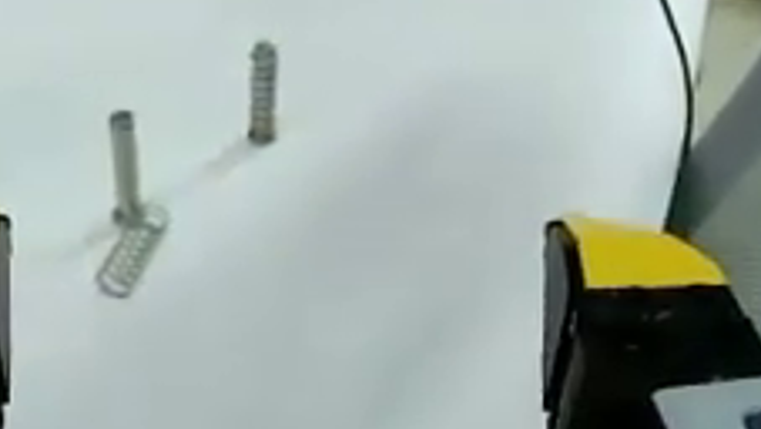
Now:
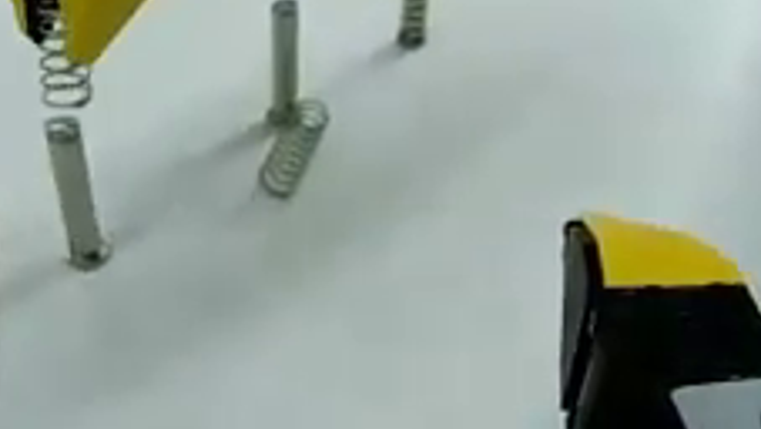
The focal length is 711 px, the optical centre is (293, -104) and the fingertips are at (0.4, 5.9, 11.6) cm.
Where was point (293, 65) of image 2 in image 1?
[133, 171]
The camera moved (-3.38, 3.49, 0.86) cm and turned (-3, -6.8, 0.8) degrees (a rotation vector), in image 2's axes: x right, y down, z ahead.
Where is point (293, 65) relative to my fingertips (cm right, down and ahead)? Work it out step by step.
Match in image 1: (133, 171)
Lens distortion: too large to triangulate
Estimated depth ≈ 30.0 cm
Right of the camera ≈ 0.0 cm
Down from the camera ≈ 7.3 cm
Offset = (right, down, depth) - fingertips = (0.0, 7.3, 30.0) - (0.4, 5.9, 11.6) = (-0.4, 1.4, 18.4) cm
Between the fingers? no
